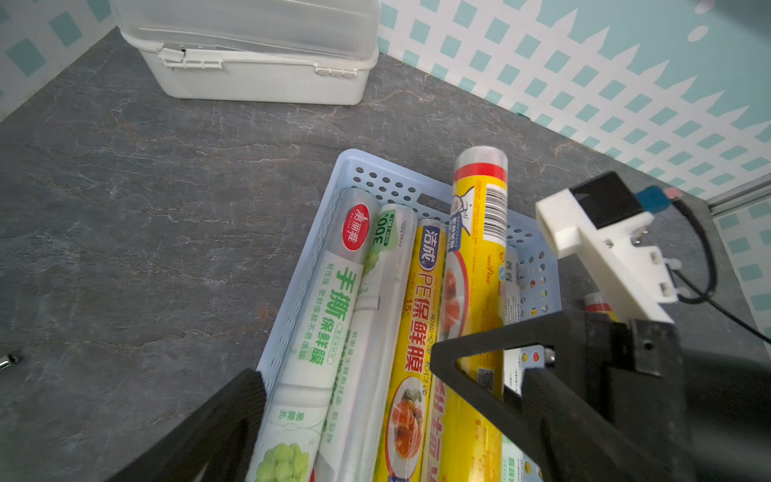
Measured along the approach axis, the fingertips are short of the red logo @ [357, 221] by 19.4 cm.
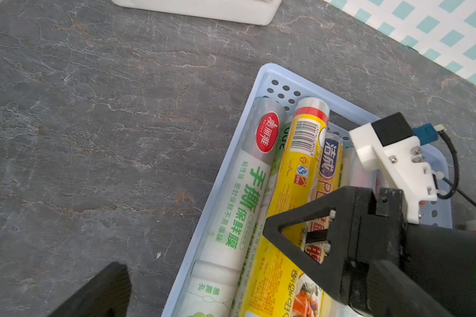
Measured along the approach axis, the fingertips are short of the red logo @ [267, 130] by 20.1 cm.
